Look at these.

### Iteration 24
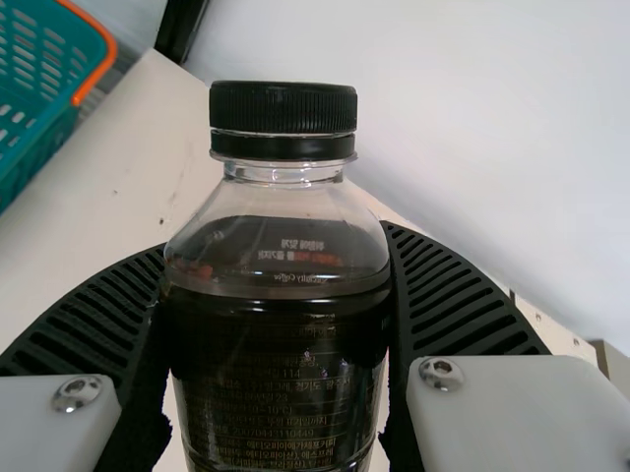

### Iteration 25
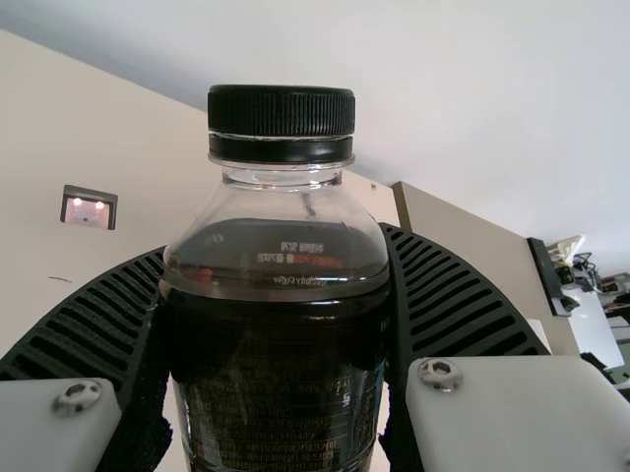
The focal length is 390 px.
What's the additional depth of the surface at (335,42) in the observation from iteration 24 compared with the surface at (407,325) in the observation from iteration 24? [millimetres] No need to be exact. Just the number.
427

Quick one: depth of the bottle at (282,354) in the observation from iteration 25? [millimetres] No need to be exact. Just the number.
86

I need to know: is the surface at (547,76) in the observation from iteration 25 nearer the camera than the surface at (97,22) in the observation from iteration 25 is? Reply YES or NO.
NO.

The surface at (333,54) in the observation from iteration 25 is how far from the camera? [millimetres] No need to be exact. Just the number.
648

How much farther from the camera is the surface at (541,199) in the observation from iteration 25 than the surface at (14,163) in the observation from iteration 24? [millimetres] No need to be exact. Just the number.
922

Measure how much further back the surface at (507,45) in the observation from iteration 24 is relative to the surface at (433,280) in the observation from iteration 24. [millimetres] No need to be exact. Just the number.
362

